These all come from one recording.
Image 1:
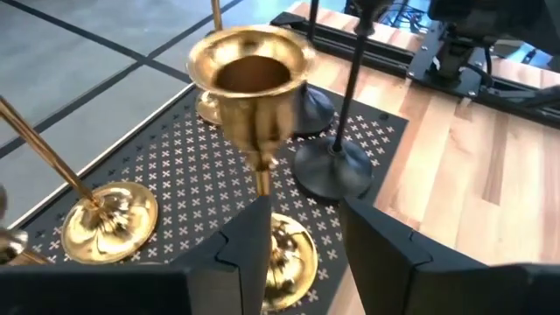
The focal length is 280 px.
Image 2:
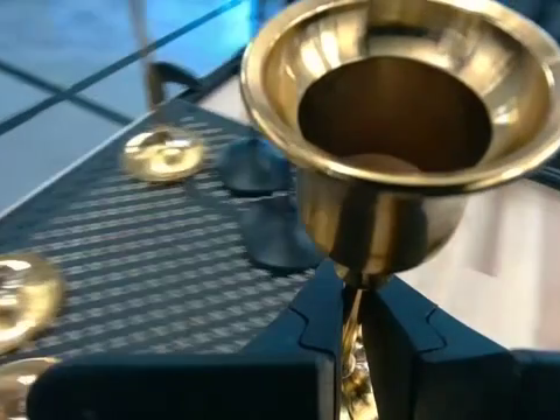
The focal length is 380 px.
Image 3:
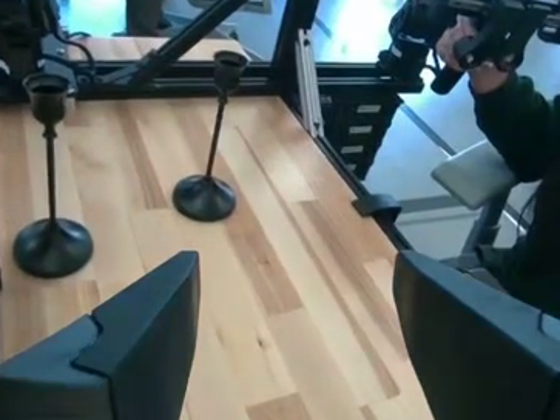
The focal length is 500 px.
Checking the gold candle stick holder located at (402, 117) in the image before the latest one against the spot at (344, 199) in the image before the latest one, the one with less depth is the spot at (344, 199) in the image before the latest one.
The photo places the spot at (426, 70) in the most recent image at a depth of ninety-five centimetres.
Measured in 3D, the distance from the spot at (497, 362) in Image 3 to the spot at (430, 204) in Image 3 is two hundred twenty-seven centimetres.
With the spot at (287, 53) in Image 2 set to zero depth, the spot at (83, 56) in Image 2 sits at two hundred twenty-nine centimetres.
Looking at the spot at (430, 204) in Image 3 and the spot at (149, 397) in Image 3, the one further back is the spot at (430, 204) in Image 3.
